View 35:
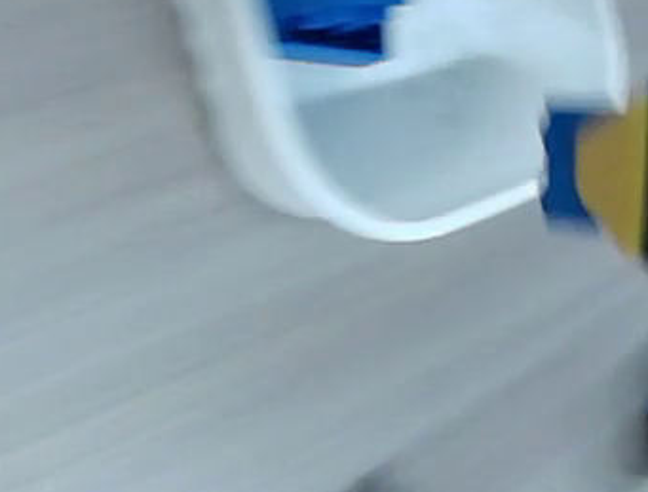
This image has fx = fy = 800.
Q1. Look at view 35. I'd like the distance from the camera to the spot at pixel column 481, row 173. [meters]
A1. 0.292

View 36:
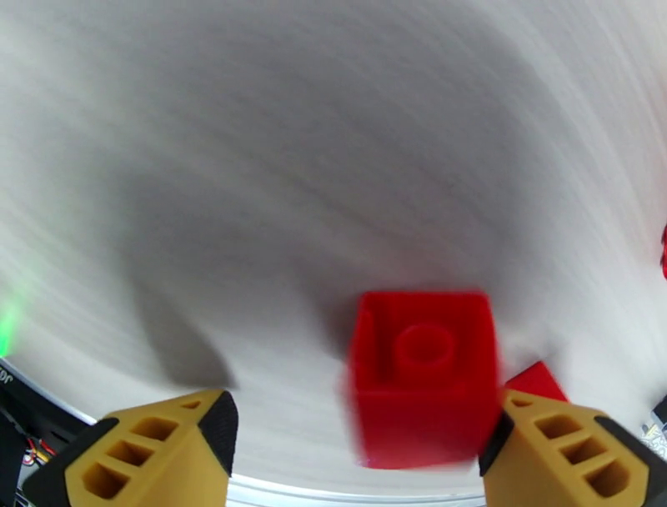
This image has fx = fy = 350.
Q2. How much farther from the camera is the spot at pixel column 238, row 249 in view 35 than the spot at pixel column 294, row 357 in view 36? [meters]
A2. 0.190

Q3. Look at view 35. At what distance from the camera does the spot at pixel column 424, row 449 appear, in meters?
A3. 0.328

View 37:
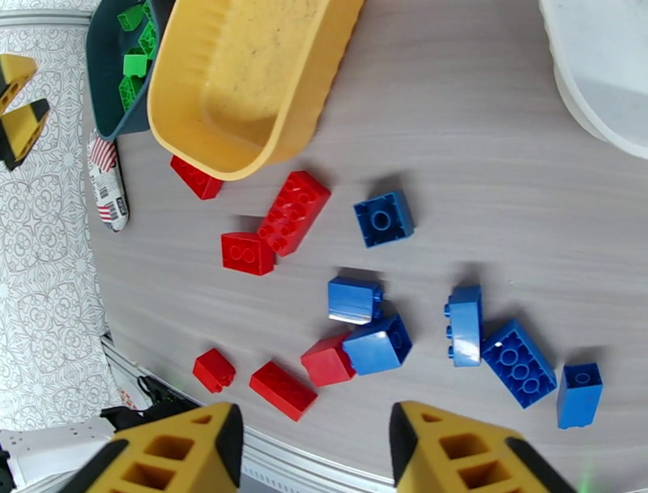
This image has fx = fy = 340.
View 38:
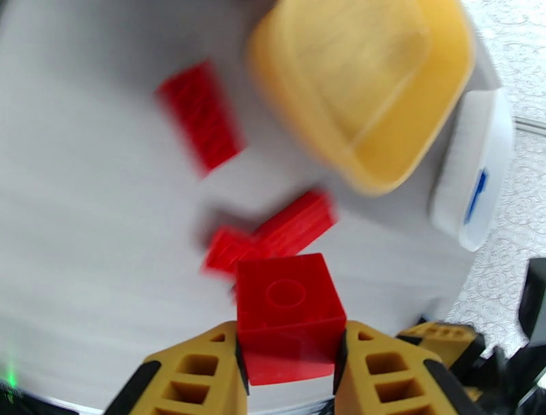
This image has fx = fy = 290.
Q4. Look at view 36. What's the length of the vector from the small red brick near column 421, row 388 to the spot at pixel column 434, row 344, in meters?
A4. 0.011

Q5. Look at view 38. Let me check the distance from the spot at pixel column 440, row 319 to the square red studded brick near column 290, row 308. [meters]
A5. 0.694

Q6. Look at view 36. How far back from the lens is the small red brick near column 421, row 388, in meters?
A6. 0.066

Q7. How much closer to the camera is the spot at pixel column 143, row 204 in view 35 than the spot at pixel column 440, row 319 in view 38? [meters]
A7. 0.319

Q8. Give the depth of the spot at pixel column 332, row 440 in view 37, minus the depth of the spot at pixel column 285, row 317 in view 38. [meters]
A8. 0.256

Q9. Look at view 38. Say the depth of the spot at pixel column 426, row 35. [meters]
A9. 0.263

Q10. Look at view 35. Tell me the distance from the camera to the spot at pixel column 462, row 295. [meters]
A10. 0.340

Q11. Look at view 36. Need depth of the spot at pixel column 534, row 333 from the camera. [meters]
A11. 0.111

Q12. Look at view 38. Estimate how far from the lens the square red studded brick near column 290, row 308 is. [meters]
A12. 0.076

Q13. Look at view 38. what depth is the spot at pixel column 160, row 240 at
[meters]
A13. 0.192

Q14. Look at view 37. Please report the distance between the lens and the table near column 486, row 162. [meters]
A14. 0.199

